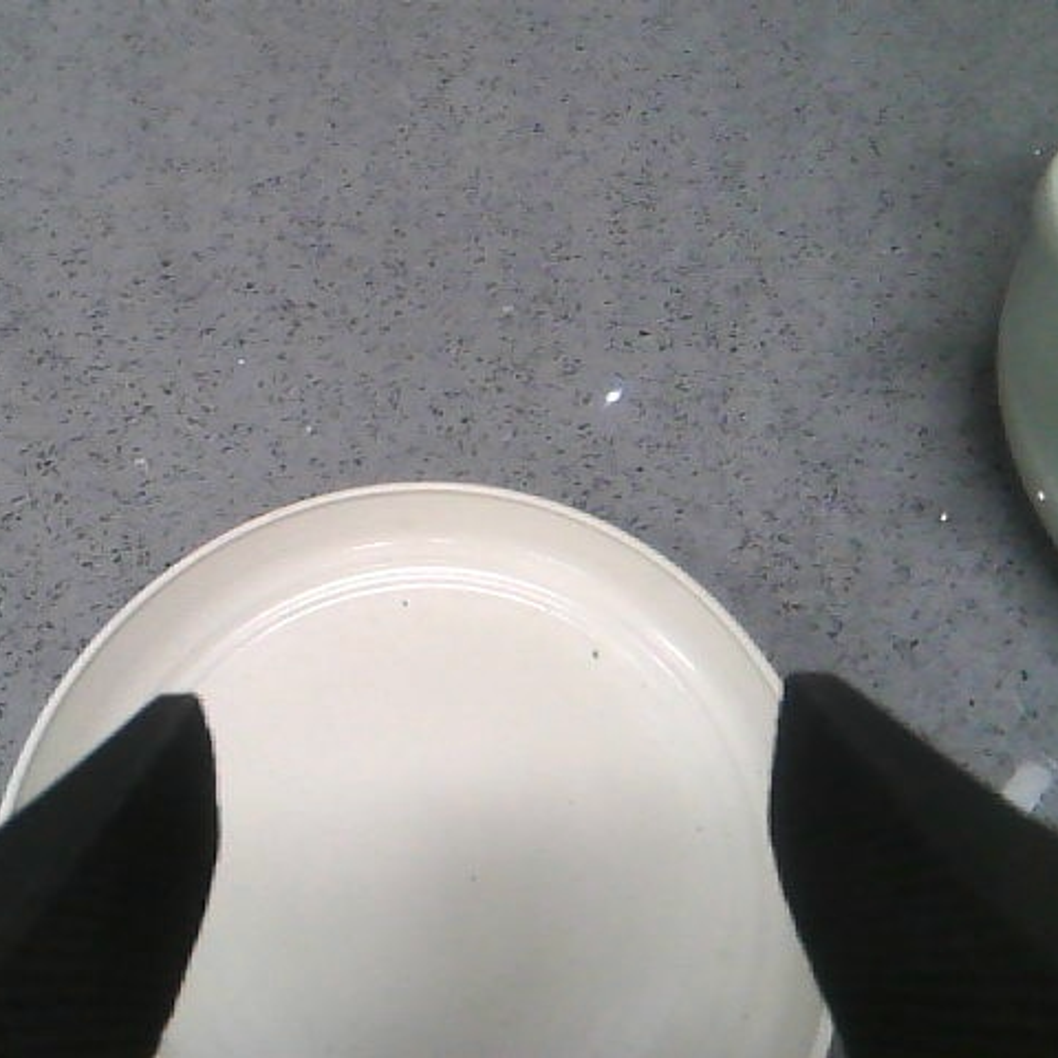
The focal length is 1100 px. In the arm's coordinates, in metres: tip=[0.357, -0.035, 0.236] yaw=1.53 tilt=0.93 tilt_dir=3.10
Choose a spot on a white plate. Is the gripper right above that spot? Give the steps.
White plate: at (494, 728)
Where the gripper would land: (472, 979)
Offset right in the image ~ 0.006 m
Offset up in the image ~ 0.061 m
Image right, in the arm's axes = (cos(yaw), sin(yaw)) = (cos(1.53), sin(1.53)) = (0.041, 0.999)
Image up, in the arm's axes = (-sin(yaw), cos(yaw)) = (-0.999, 0.041)
Move = offset right * image right + offset up * image up = 0.006 * (0.041, 0.999) + 0.061 * (-0.999, 0.041) = (-0.061, 0.008) m
Target = tip + move = (0.357, -0.035) + (-0.061, 0.008) = (0.296, -0.027) m
Length of the move = sqrt((-0.061)**2 + 0.008**2) = 0.062 m
Lined up (within 0.02 m)? 0.062 >= 0.02, so no
